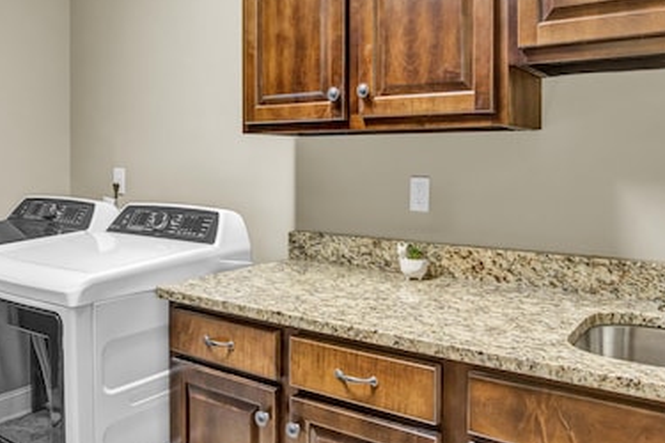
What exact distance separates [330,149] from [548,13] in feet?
3.27

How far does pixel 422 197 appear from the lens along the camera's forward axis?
1.99 m

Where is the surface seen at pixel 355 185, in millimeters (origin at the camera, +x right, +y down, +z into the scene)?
(82, -130, 2140)

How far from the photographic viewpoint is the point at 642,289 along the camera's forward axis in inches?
62.6

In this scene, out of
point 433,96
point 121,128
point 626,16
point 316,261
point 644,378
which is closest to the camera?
point 644,378

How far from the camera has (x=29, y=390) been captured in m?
1.87

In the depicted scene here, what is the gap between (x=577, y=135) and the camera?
66.4 inches

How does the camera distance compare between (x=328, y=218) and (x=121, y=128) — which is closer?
(x=328, y=218)

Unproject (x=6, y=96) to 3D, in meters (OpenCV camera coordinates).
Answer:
(-1.56, -0.60, 2.94)

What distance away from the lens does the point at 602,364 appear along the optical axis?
1.13 meters

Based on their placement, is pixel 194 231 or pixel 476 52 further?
pixel 194 231

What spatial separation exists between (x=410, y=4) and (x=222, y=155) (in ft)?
3.99

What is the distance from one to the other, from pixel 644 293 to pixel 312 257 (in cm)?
108

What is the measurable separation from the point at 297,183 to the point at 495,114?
0.98m

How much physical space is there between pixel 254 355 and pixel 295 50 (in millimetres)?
862

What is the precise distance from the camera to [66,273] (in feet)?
5.72

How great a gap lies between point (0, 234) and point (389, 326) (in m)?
1.73

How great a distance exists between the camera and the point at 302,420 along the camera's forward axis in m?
1.54

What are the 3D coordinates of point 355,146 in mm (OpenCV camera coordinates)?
(82, -266, 2130)

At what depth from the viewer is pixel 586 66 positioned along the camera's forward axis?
1.51 metres

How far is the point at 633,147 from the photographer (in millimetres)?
1608

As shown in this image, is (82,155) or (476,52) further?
(82,155)

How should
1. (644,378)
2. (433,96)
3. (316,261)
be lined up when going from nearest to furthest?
(644,378), (433,96), (316,261)
